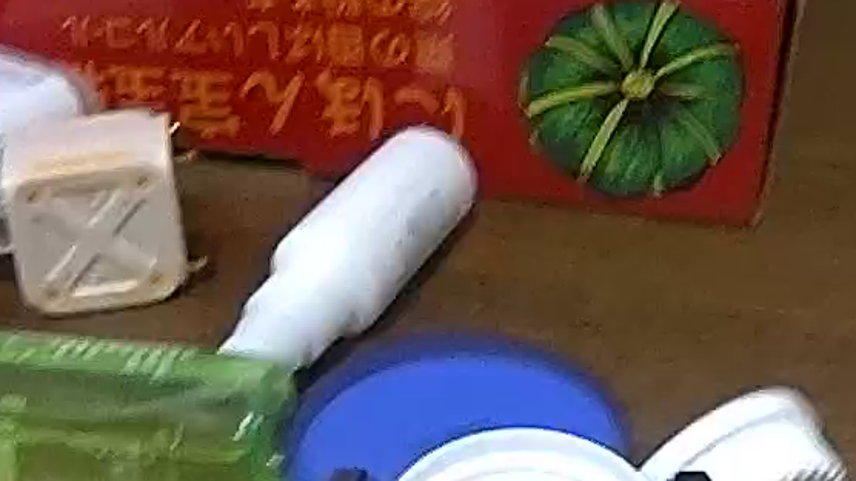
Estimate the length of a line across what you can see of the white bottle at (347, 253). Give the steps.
Actual size: about 2.9 cm
Edge pixels: (306, 216), (396, 298)
Size in pixels = sqrt((396 - 306)^2 + (298 - 216)^2) = 122 px
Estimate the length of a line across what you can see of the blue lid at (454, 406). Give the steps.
Actual size: about 6.5 cm
Edge pixels: (288, 436), (597, 382)
Size in pixels = sqrt((597 - 288)^2 + (436 - 382)^2) = 314 px
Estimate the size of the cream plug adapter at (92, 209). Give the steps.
Actual size: about 5.0 cm
Edge pixels: (79, 115), (107, 311)
Size in pixels = sqrt((107 - 79)^2 + (311 - 115)^2) = 198 px
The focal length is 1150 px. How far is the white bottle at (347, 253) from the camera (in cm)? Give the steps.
Depth = focal length * actual size / size in pixels = 1150 * 2.9 / 122 = 27.3 cm
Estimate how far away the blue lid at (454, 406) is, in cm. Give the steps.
Depth = focal length * actual size / size in pixels = 1150 * 6.5 / 314 = 23.8 cm
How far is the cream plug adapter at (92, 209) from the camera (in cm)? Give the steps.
Depth = focal length * actual size / size in pixels = 1150 * 5.0 / 198 = 29.0 cm
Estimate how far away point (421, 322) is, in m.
0.278
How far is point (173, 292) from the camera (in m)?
0.286
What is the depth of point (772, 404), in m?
0.198
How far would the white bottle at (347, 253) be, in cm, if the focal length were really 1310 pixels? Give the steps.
Depth = focal length * actual size / size in pixels = 1310 * 2.9 / 122 = 31.1 cm
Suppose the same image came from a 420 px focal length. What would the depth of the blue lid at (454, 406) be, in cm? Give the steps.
Depth = focal length * actual size / size in pixels = 420 * 6.5 / 314 = 8.7 cm
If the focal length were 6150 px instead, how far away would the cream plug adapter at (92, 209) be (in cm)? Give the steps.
Depth = focal length * actual size / size in pixels = 6150 * 5.0 / 198 = 155.3 cm
